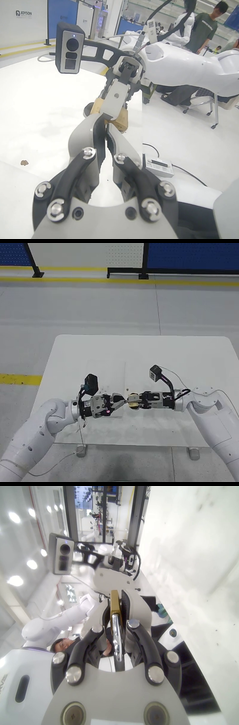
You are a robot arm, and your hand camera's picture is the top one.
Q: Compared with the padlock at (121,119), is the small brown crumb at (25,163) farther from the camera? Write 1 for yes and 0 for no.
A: 1
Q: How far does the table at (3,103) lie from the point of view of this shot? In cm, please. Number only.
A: 31.3
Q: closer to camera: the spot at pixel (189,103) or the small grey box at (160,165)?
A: small grey box at (160,165)
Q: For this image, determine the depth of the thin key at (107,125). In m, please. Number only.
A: 0.126
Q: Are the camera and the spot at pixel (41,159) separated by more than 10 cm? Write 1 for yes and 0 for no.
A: 1
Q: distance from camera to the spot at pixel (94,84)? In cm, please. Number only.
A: 56.7
